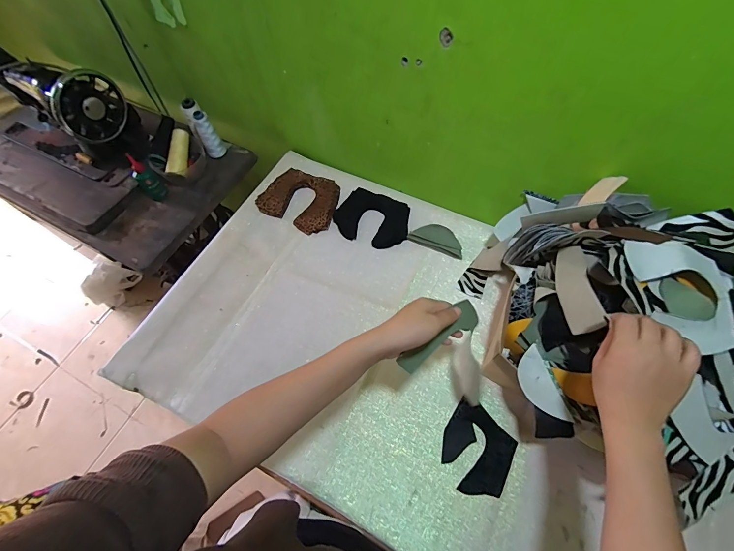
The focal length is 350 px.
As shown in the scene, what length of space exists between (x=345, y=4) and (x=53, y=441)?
63.93 inches

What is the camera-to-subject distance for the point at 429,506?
0.510 metres

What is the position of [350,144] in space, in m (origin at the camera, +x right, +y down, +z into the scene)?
(-0.037, -0.289, 0.767)

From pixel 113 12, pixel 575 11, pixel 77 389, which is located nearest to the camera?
pixel 575 11

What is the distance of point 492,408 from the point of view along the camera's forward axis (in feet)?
1.860

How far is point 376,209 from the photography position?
2.474 ft

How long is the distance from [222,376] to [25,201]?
66.2cm

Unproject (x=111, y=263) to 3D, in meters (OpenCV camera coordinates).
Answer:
(-1.003, -0.045, 1.368)

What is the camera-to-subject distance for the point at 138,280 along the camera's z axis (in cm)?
143.1

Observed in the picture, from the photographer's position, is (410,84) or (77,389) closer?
(410,84)

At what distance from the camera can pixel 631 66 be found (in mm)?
426

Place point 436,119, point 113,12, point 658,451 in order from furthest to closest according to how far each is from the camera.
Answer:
point 113,12 → point 436,119 → point 658,451

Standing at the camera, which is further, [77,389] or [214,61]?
[77,389]

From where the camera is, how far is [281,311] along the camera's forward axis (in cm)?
66.0

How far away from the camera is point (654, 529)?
0.292 metres

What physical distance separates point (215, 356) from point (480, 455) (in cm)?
47.8

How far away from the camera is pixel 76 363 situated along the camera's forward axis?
134.4 cm

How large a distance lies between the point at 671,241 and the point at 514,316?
0.220m

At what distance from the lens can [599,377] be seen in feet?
1.197

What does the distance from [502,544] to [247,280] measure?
0.608 m

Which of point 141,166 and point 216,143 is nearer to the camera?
point 141,166

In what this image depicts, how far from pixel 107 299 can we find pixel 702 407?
1.768m

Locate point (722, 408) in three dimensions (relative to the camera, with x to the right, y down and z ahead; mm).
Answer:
(437, 163, 428)
